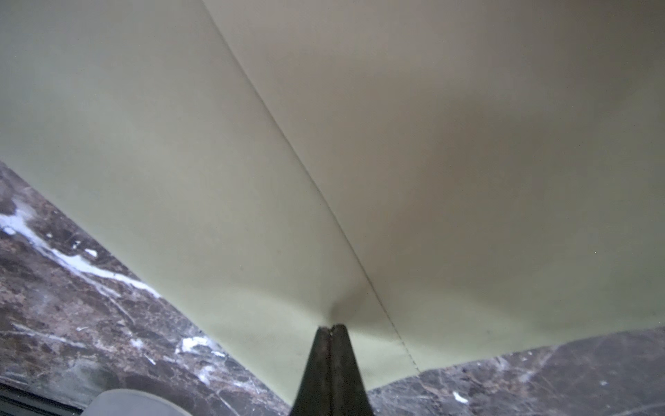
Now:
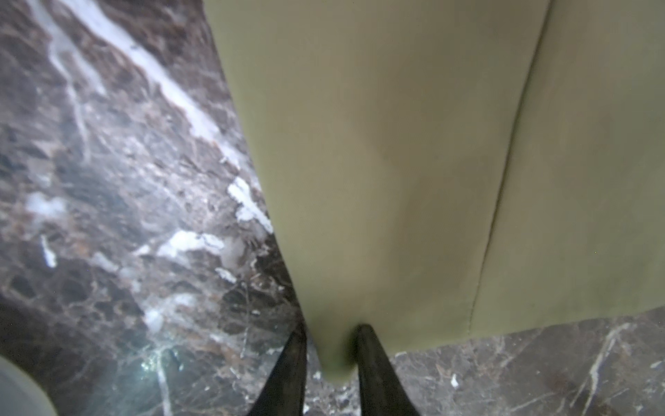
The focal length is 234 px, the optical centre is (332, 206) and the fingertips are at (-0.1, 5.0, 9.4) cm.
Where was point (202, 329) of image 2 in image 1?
[228, 381]
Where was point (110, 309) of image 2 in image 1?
[185, 377]
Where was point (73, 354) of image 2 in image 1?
[187, 397]
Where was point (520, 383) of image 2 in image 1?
[573, 396]
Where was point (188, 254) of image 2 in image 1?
[194, 348]
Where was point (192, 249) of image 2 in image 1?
[194, 345]
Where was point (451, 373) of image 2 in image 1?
[449, 391]
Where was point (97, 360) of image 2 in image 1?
[196, 399]
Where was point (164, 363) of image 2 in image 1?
[224, 398]
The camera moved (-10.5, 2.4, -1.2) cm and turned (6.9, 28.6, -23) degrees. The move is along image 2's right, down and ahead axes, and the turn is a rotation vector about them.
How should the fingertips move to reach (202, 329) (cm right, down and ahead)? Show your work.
Same point in image 1: (228, 381)
Lens distortion: small
Corrected for the turn = (228, 381) rotated by (-6.9, -28.6, 23) degrees = (-163, 440)
Parallax in x = -163 - 202 = -365 px
Pixels from centre = -163 - 332 = -495 px
Depth = (focal length × move right - pixels from centre × move ahead) / parallax = (234 × (-10.5) - (-495) × (-1.2)) / (-365) = (-2457 - 594) / (-365) = -3051 / (-365) = 8.4 cm
Right of the camera ≈ -4.7 cm
Down from the camera ≈ 4.1 cm
From the fingertips = (right, down, depth) - fingertips = (-4.7, 4.1, 8.4) - (-0.1, 5.0, 9.4) = (-4.6, -0.9, -1.0) cm
Between the fingers? maybe
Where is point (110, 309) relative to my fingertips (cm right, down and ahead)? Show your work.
Same point in image 1: (185, 377)
Lens distortion: small
Corrected for the turn = (185, 377) rotated by (-6.9, -28.6, 23) degrees = (-325, 434)
Parallax in x = -325 - 110 = -435 px
Pixels from centre = -325 - 332 = -657 px
Depth = (focal length × move right - pixels from centre × move ahead) / parallax = (234 × (-10.5) - (-657) × (-1.2)) / (-435) = (-2457 - 788.4) / (-435) = -3245.4 / (-435) = 7.5 cm
Right of the camera ≈ -7.2 cm
Down from the camera ≈ 3.1 cm
From the fingertips = (right, down, depth) - fingertips = (-7.2, 3.1, 7.5) - (-0.1, 5.0, 9.4) = (-7.1, -1.9, -1.9) cm
Between the fingers? no
